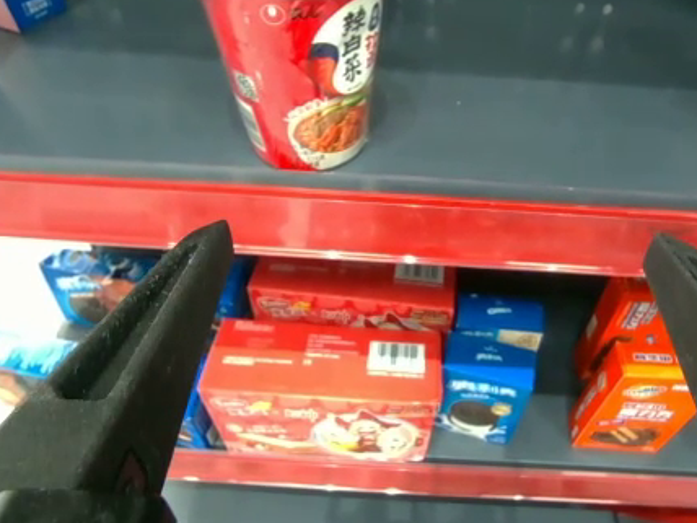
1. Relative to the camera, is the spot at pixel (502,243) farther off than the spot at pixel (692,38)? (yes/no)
No
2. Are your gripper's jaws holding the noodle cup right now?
No, they aren't.
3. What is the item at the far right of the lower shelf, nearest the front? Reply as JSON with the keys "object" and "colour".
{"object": "snack box", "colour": "orange"}
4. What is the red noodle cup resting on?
The red noodle cup is on the upper grey shelf.
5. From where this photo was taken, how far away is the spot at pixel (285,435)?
Roughly 57.5 cm
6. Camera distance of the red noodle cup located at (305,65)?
Roughly 26.4 cm
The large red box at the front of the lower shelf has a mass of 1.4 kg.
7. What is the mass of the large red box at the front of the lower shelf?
The large red box at the front has a mass of 1.4 kg.
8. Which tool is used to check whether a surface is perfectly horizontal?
A spirit level
